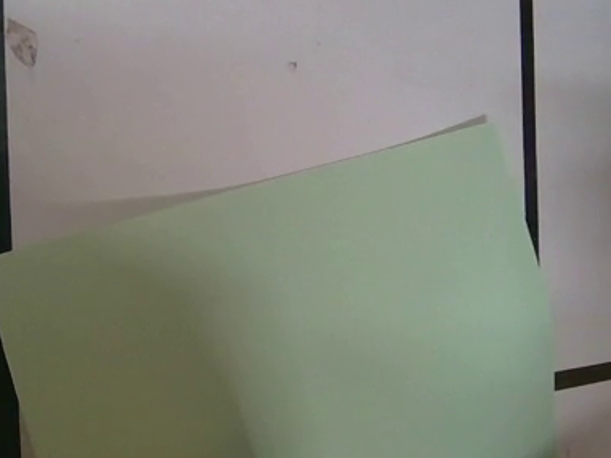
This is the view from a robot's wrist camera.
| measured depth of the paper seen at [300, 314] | 10 centimeters |
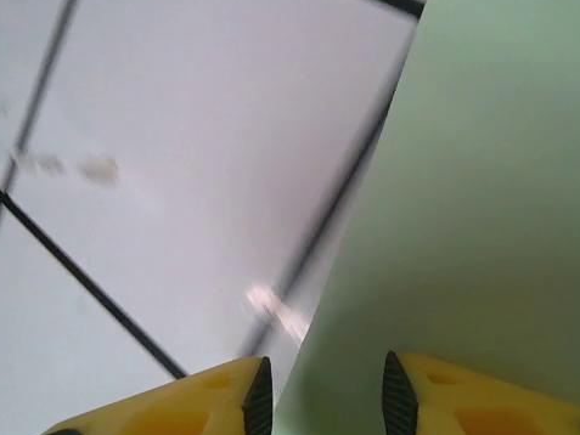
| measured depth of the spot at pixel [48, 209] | 15 centimeters |
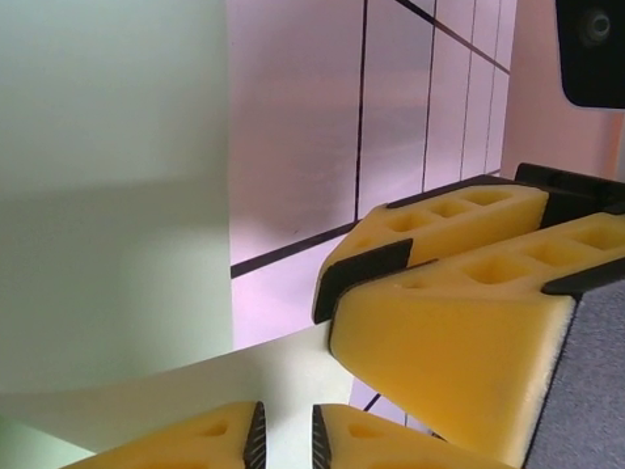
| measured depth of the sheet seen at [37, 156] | 9 centimeters |
